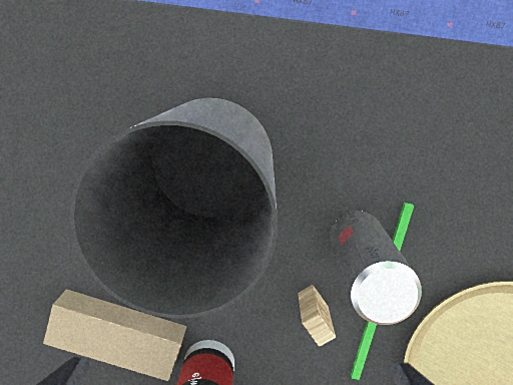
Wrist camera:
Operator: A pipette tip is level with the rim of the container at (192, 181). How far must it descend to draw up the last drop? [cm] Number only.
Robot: 19.2
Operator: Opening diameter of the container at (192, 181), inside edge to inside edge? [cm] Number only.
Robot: 11.7
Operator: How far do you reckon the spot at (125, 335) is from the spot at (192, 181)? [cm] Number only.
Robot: 17.1
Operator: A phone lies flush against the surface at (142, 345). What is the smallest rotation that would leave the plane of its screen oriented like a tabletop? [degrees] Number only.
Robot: 0
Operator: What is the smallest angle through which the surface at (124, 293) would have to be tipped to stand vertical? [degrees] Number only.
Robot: 1
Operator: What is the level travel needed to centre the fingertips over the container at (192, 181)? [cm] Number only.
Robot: 4.7
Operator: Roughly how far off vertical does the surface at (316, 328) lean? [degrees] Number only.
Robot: 90
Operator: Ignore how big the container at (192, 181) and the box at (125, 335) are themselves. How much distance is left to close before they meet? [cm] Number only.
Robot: 12.4
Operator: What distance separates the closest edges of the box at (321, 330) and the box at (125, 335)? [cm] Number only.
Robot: 12.6
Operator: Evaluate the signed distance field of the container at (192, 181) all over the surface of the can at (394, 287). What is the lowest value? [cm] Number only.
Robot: 7.7
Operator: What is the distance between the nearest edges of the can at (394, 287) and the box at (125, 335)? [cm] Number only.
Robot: 18.0
